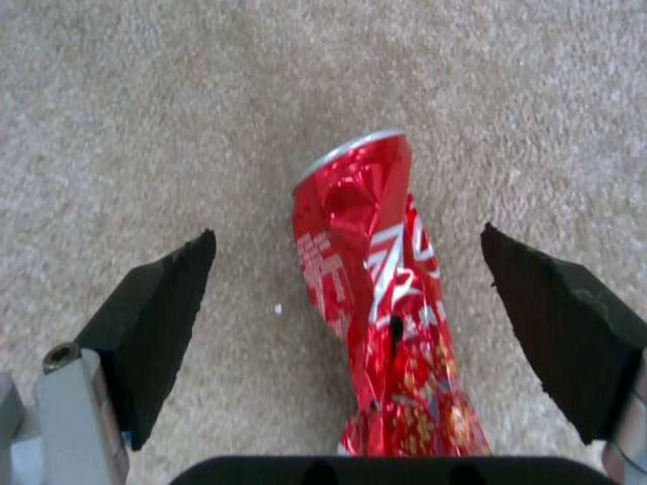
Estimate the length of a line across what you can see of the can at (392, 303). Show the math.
Actual size ≈ 5.5 cm
Opposite edges: (325, 321), (442, 290)
Size in pixels = sqrt((442 - 325)^2 + (321 - 290)^2) = 121 px
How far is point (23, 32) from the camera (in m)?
0.164
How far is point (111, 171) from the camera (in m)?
0.160
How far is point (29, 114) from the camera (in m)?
0.158
